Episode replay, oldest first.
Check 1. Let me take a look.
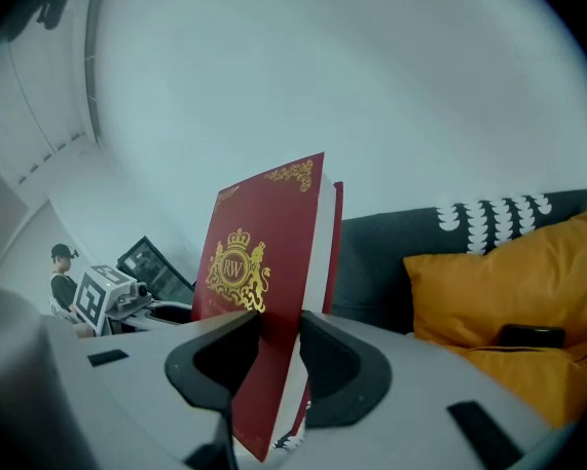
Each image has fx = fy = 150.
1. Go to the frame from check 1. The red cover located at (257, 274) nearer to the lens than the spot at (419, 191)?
yes
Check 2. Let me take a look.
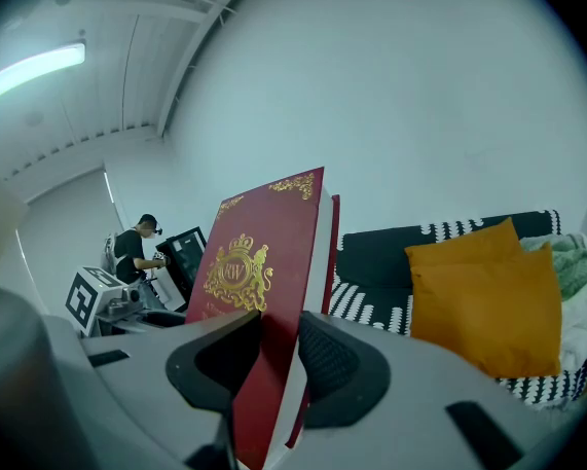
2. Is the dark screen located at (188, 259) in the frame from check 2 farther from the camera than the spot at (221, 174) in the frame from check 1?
yes
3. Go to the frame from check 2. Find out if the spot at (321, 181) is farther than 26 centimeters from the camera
no
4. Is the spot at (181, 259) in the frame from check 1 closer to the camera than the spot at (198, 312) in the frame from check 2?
no
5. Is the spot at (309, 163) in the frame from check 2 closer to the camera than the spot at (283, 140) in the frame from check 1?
no
